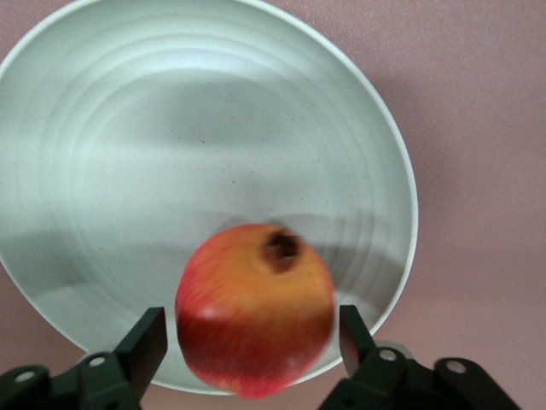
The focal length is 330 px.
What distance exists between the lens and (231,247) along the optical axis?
0.495ft

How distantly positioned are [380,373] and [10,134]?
20.1 cm

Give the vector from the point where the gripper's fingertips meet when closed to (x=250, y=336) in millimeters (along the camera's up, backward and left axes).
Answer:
(9, 35, -1)

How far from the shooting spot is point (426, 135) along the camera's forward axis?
167 mm

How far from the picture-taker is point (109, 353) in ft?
0.377

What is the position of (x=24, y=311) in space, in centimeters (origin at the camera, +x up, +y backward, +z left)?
(-7.4, -23.1, 17.7)

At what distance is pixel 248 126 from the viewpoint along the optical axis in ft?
0.560

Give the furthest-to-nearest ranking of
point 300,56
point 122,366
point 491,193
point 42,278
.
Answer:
point 42,278, point 491,193, point 300,56, point 122,366

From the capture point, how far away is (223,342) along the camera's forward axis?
0.131m

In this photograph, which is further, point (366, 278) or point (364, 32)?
point (366, 278)

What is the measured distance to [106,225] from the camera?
0.645 feet

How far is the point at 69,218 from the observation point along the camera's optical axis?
194 mm

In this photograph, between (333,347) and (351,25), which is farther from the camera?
(333,347)

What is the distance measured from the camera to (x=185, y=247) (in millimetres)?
198

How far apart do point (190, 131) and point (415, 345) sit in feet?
0.635

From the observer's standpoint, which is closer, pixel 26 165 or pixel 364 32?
pixel 364 32

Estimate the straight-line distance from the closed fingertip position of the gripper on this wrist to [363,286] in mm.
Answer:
66

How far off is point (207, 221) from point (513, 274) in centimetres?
18.0

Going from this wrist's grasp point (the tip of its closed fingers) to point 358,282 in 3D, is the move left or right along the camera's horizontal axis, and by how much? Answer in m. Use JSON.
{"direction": "right", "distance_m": 0.058}

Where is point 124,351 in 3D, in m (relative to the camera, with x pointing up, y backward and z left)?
(-0.052, -0.117, 0.054)

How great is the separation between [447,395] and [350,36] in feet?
0.486

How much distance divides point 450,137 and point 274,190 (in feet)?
0.310

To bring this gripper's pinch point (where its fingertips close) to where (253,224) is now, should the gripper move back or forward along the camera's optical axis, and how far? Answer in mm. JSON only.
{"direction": "forward", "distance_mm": 26}

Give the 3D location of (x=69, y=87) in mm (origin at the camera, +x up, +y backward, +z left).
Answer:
(59, -163, 103)

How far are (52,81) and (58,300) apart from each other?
129 mm

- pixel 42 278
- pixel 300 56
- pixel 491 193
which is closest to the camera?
pixel 300 56

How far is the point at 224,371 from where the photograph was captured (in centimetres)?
13.4
